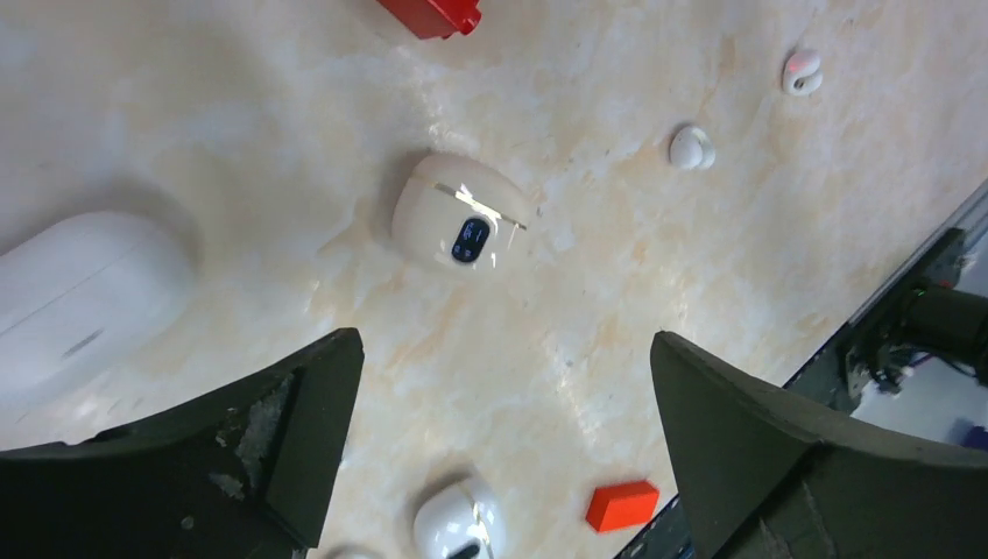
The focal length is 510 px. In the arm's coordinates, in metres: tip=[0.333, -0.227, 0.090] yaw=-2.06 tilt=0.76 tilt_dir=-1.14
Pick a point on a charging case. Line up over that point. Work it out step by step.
Charging case: pixel (461, 212)
Going straight down, the gripper lands at: (413, 281)
Gap right in the picture ≈ 0.010 m
Gap up in the picture ≈ 0.032 m
Picture right, in the arm's axes = (cos(yaw), sin(yaw)) = (cos(-2.06), sin(-2.06)) = (-0.470, -0.883)
Picture up, in the arm's axes = (-sin(yaw), cos(yaw)) = (0.883, -0.470)
Move = gap right × picture right + gap up × picture up = 0.010 × (-0.470, -0.883) + 0.032 × (0.883, -0.470) = (0.024, -0.024) m
Goal = tip + move = (0.333, -0.227) + (0.024, -0.024) = (0.357, -0.251) m
Length of the move = √(0.024² + (-0.024)²) = 0.034 m
Lined up before moving (within 0.02 m)? 0.034 ≥ 0.02, so no
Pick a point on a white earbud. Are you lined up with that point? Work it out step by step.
White earbud: pixel (801, 75)
Going straight down, the gripper lands at: (413, 281)
Gap right in the picture ≈ 0.234 m
Gap up in the picture ≈ 0.092 m
Picture right, in the arm's axes = (cos(yaw), sin(yaw)) = (cos(-2.06), sin(-2.06)) = (-0.470, -0.883)
Picture up, in the arm's axes = (-sin(yaw), cos(yaw)) = (0.883, -0.470)
Move = gap right × picture right + gap up × picture up = 0.234 × (-0.470, -0.883) + 0.092 × (0.883, -0.470) = (-0.029, -0.250) m
Goal = tip + move = (0.333, -0.227) + (-0.029, -0.250) = (0.304, -0.477) m
Length of the move = √((-0.029)² + (-0.250)²) = 0.252 m
Lined up (within 0.02 m)? 0.252 ≥ 0.02, so no
